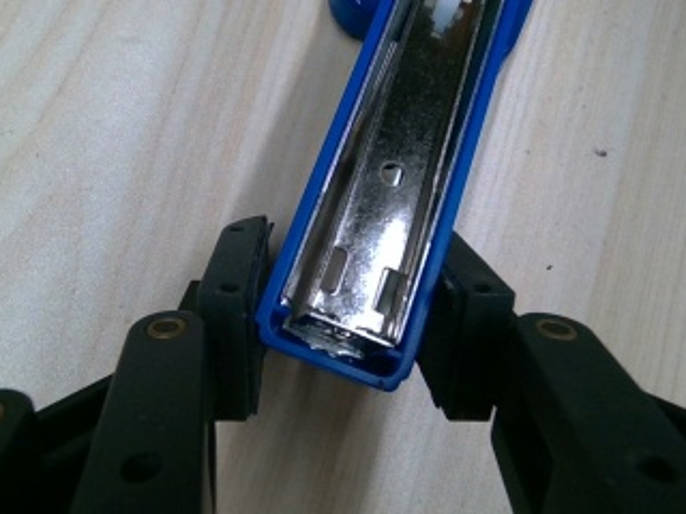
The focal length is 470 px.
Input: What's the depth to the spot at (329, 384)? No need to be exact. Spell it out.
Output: Eleven centimetres.
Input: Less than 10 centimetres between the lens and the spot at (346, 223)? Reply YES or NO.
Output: YES.
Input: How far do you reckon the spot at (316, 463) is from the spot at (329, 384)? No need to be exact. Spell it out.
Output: Two centimetres.
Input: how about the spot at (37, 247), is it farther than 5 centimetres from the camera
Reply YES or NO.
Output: YES.
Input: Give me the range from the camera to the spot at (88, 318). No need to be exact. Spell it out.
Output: Ten centimetres.
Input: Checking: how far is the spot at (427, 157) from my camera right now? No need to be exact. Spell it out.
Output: Eight centimetres.
